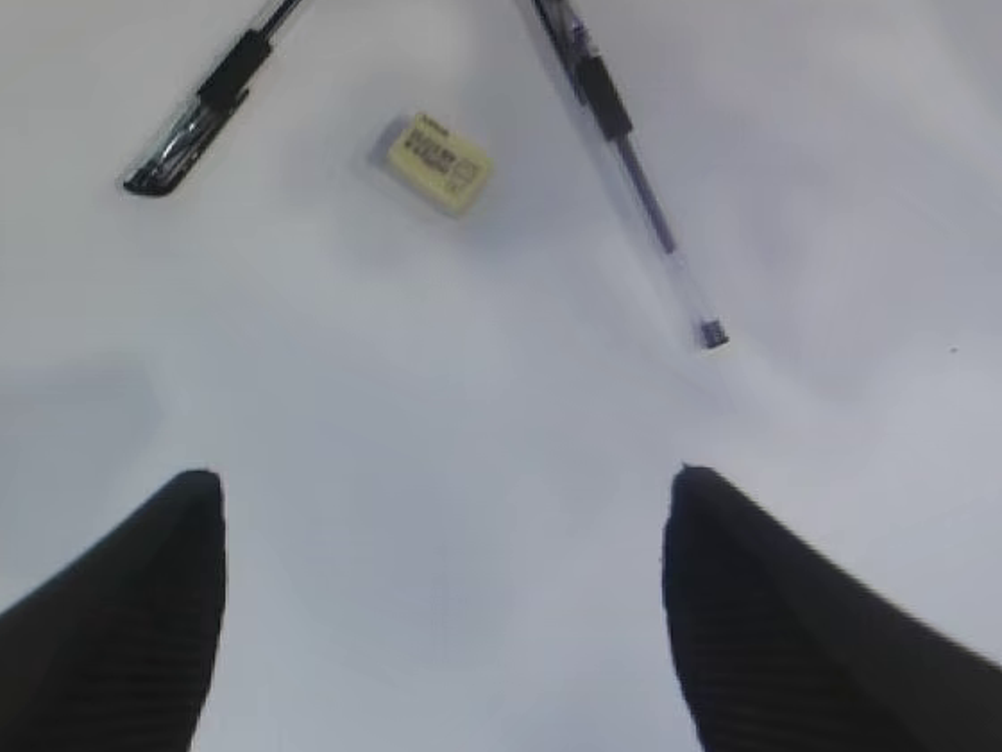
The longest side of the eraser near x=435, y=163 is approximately 34 millimetres.
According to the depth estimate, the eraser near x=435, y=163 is 295 millimetres from the camera.
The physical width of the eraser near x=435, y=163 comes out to 23 millimetres.
